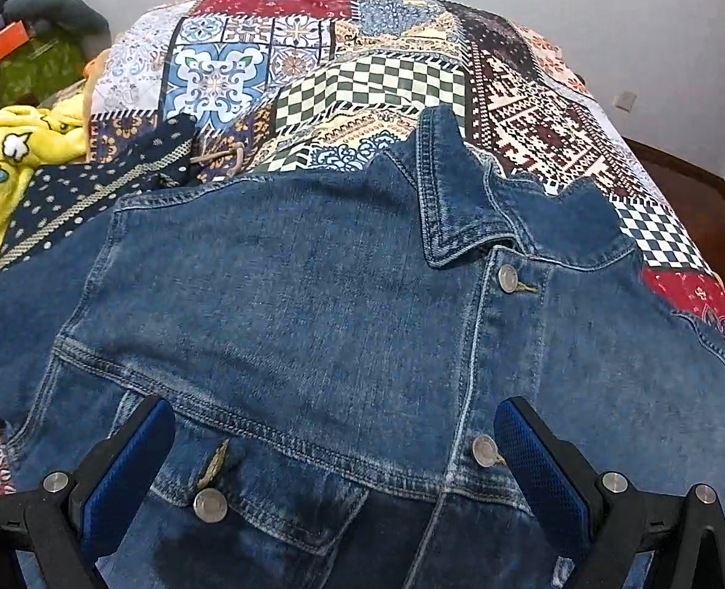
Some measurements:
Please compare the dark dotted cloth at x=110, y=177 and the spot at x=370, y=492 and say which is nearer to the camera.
the spot at x=370, y=492

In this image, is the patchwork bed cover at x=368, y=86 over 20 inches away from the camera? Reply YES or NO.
NO

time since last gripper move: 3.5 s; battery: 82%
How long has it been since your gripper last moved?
It has been 3.5 s since my gripper last moved.

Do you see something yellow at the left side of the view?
Yes, there is a yellow fabric item at the left.

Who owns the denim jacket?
I can't tell who owns it from the photo.

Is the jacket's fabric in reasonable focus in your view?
Yes, reasonably sharp.

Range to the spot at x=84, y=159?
14.9 inches

